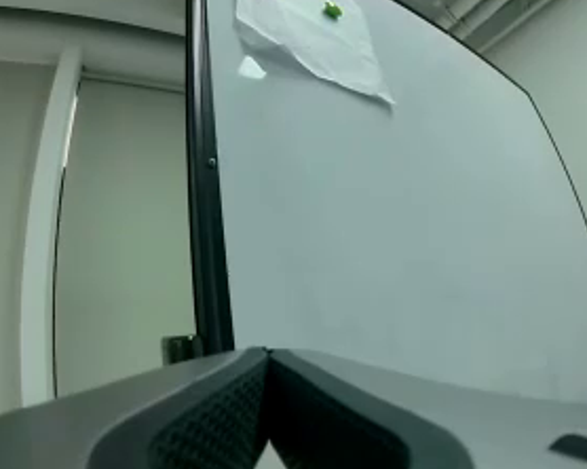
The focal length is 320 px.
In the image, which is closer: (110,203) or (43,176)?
(43,176)

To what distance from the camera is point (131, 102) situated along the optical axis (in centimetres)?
158.6

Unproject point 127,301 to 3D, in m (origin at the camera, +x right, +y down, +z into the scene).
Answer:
(-0.735, 0.311, 1.316)

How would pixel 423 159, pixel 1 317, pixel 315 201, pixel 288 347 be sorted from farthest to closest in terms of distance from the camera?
pixel 1 317
pixel 423 159
pixel 315 201
pixel 288 347

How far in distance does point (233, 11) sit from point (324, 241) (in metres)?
0.256

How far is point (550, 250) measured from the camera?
21.33 inches

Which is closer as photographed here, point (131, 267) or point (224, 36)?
point (224, 36)

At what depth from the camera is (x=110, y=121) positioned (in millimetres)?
1488

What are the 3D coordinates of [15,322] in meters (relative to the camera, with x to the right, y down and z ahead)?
(-1.064, 0.369, 0.976)

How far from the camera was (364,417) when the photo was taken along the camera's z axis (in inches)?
2.86

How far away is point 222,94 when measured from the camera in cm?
24.3

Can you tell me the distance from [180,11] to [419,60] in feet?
5.198

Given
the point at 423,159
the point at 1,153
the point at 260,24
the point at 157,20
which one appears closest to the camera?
the point at 260,24

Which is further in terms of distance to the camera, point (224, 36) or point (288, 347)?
point (224, 36)

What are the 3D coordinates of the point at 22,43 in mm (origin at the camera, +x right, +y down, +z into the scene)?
(-1350, -933, 1100)

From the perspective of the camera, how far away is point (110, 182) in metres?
1.414

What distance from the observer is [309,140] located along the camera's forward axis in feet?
0.907

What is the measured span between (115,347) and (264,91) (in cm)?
136.0

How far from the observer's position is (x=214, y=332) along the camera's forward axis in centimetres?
18.3

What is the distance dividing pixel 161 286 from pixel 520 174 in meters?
1.417

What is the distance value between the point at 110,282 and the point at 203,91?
1337 mm

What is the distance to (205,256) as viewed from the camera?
195 millimetres

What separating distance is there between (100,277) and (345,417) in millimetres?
1485
